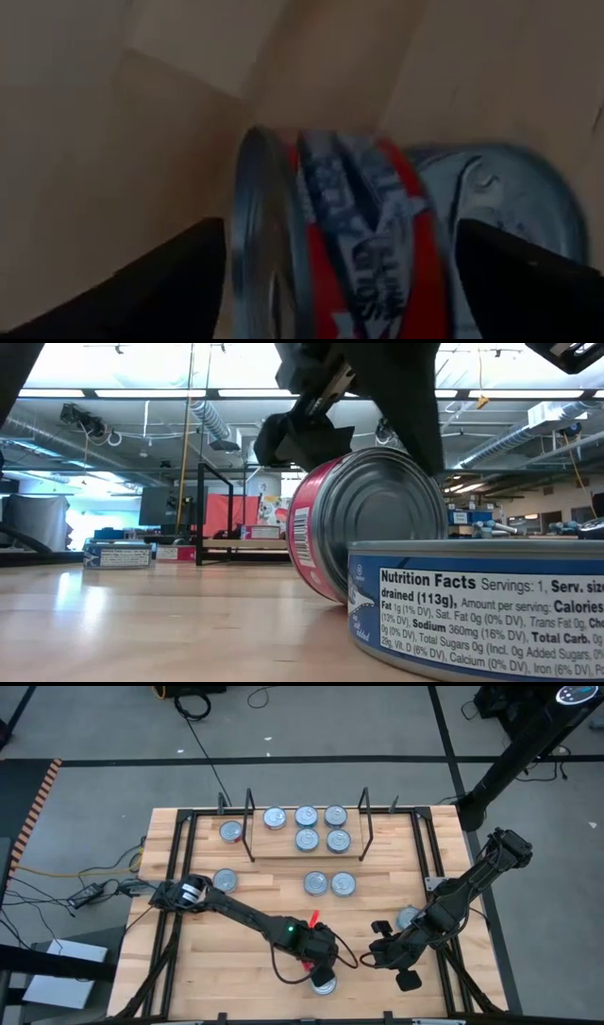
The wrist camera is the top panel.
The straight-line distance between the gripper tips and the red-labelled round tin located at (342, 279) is 0.9 inches.
